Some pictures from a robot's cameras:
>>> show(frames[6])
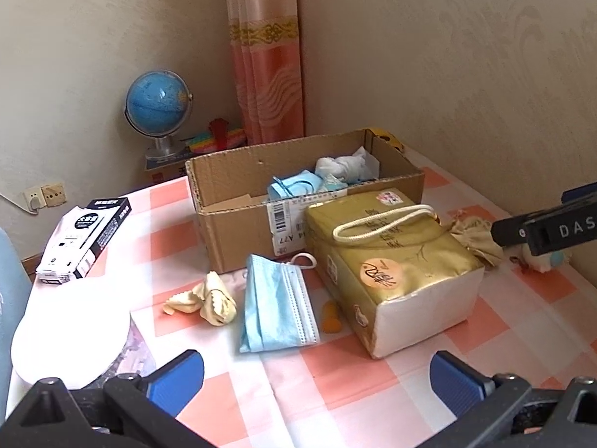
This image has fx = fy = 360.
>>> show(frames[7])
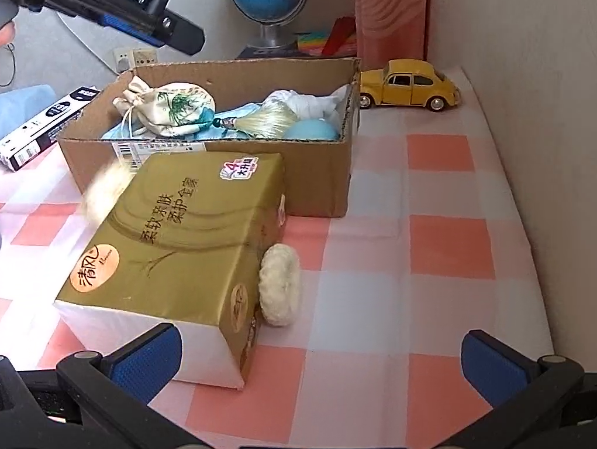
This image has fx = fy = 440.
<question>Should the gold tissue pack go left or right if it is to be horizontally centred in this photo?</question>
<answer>right</answer>
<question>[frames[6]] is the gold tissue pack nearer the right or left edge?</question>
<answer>right</answer>
